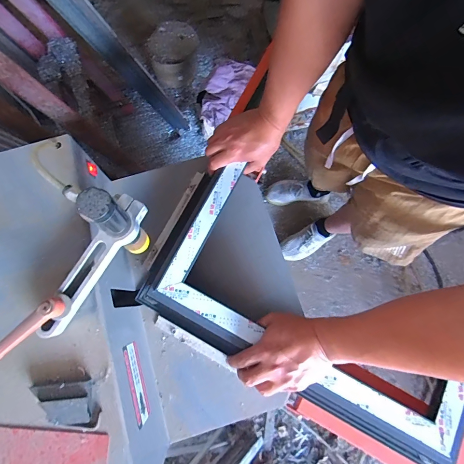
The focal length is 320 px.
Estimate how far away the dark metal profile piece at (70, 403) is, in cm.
37.1
